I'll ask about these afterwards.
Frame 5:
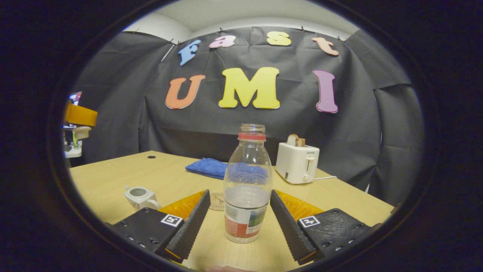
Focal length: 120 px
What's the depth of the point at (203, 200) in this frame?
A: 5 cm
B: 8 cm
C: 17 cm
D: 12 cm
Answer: D
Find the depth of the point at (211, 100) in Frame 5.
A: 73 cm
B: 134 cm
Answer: A
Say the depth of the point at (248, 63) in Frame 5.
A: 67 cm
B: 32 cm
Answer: A
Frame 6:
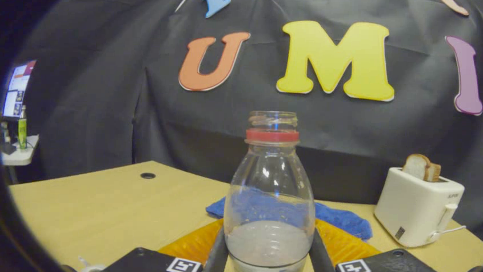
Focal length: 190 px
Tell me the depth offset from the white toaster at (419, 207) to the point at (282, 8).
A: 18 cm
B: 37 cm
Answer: B
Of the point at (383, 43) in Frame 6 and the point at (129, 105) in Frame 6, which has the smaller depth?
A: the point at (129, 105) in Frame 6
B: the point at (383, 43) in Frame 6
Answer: B
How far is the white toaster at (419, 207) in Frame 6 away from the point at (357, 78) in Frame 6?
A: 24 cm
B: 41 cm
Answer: B
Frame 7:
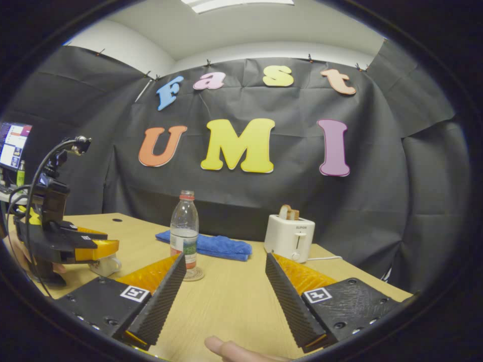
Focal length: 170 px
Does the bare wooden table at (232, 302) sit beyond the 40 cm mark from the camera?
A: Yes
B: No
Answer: B
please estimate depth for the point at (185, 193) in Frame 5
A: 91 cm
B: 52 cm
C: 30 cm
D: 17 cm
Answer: C
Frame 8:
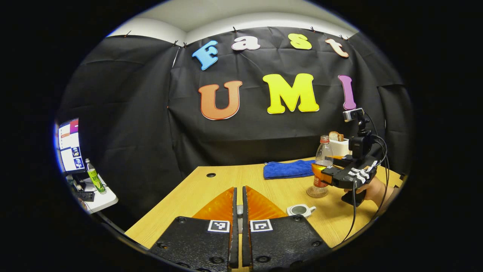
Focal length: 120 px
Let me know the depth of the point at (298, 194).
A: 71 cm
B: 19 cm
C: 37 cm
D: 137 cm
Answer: C
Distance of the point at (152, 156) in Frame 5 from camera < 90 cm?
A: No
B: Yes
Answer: B
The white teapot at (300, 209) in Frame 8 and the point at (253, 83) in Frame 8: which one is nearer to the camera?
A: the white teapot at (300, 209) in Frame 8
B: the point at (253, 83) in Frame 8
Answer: A
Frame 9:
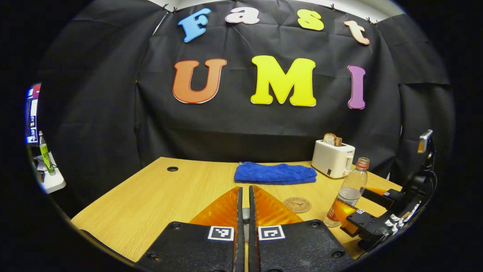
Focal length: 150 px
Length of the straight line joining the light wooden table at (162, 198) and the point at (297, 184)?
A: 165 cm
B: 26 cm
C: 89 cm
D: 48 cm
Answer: D
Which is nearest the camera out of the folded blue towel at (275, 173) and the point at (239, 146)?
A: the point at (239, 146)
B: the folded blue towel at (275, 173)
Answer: B
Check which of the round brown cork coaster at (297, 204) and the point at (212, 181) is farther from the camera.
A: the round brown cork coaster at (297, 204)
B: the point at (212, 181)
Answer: B
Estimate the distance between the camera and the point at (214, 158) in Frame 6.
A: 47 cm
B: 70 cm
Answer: B
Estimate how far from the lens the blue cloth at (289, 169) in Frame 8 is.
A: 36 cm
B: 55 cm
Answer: B
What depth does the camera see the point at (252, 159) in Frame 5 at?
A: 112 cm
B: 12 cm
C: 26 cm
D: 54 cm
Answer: B
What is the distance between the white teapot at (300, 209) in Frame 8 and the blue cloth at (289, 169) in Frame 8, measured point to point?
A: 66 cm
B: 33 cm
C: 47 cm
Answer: B
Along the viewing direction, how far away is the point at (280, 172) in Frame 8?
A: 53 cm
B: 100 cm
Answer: A
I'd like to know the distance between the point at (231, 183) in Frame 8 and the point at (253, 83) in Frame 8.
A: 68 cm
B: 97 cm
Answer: A
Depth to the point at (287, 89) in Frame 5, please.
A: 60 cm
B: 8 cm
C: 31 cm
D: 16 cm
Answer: A
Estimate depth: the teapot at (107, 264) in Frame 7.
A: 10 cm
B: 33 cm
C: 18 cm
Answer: C
